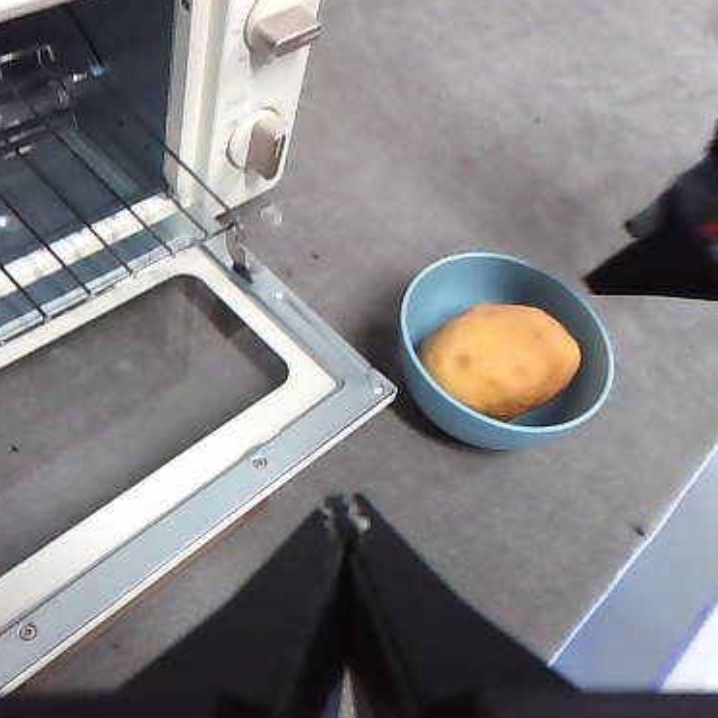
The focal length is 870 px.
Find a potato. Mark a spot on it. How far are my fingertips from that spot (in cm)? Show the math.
Where the fingertips would meet: pixel (351, 557), depth ≈ 12.3 cm
Potato: pixel (504, 356), depth ≈ 47.1 cm
Forward = object depth - fingertip depth = 47.1 - 12.3 = 34.8 cm
Right of the fingertips ≈ 8.5 cm
Down from the fingertips ≈ -2.5 cm
Distance = √(forward² + right² + down²) = √(34.8² + 8.5² + (-2.5)²) = 35.9 cm
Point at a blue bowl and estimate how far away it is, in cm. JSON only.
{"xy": [469, 278], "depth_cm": 51.5}
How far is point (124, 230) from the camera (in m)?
0.47
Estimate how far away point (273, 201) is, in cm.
58.2
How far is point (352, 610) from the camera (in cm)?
11.0
